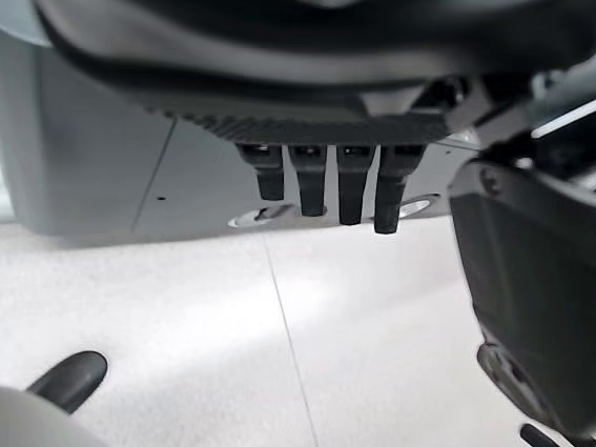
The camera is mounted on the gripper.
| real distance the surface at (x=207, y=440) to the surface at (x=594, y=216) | 634 mm |
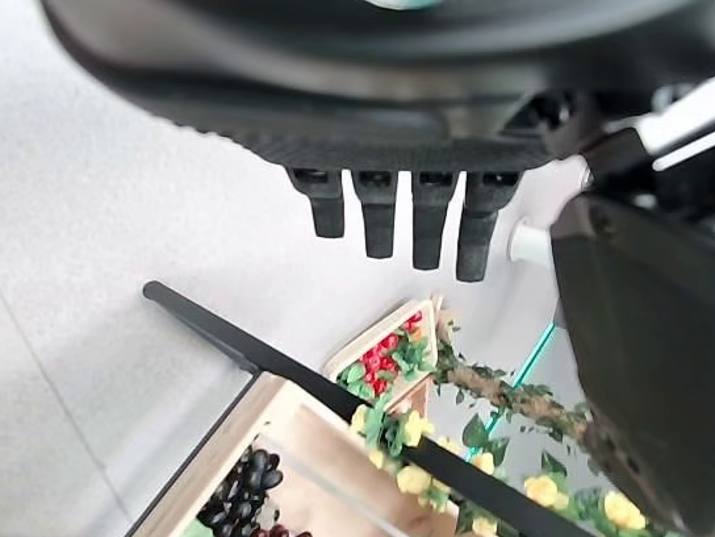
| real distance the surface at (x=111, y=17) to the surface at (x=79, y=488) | 866 mm |
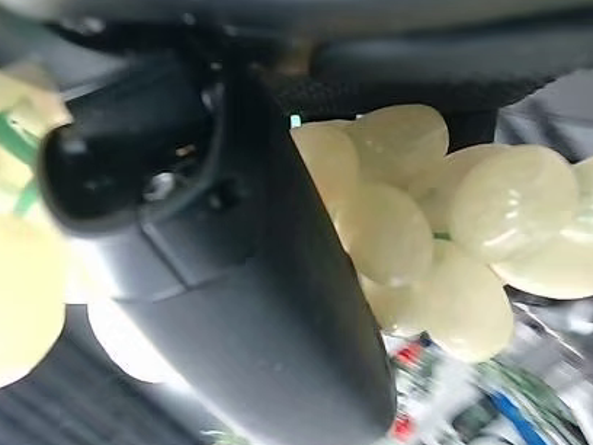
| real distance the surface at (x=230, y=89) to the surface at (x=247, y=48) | 7 mm |
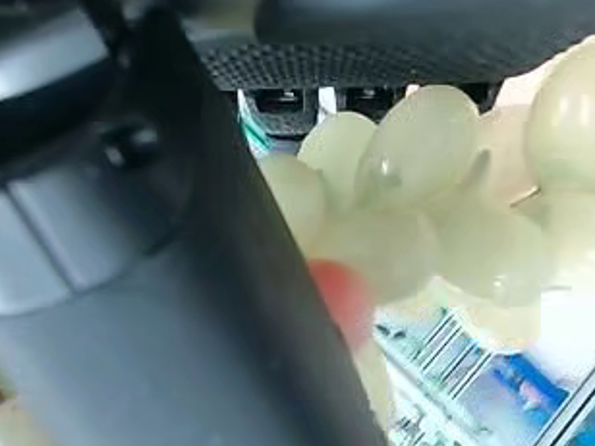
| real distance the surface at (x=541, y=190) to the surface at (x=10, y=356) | 99 mm |
